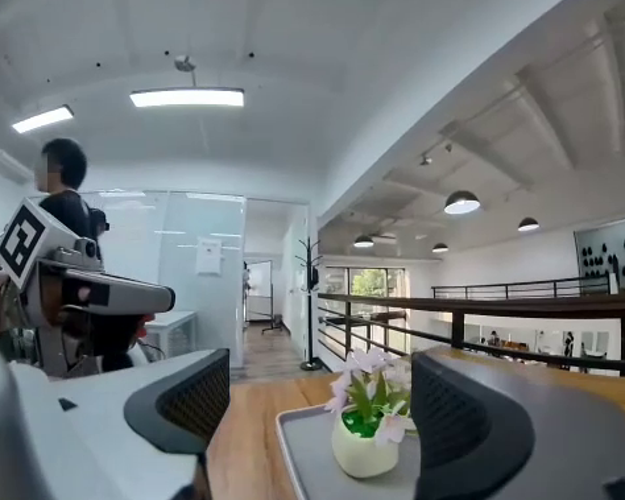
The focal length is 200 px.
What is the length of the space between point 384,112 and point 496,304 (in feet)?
5.459

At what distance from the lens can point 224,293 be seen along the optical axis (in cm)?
245.9

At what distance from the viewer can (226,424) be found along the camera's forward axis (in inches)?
13.59

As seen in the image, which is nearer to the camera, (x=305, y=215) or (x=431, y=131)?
(x=431, y=131)

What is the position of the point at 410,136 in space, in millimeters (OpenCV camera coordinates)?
(711, -838, 1275)

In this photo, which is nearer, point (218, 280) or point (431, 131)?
point (431, 131)

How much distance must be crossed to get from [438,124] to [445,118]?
0.071 m

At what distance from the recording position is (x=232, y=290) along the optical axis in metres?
2.496

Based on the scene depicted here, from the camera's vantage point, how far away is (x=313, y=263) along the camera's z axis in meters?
2.685

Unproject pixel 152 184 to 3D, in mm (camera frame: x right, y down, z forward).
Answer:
(-2283, -965, 2366)

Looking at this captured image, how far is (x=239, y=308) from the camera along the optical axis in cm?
247.4

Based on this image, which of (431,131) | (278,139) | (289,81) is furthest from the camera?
(278,139)

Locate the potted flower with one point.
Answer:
(367, 437)

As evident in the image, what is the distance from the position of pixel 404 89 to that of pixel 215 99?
1.663 metres

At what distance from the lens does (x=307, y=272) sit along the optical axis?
263.3cm

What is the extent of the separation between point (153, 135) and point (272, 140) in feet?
6.311

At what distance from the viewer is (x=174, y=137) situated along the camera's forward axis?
2.528 meters

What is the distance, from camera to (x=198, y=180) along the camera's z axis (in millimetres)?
2584
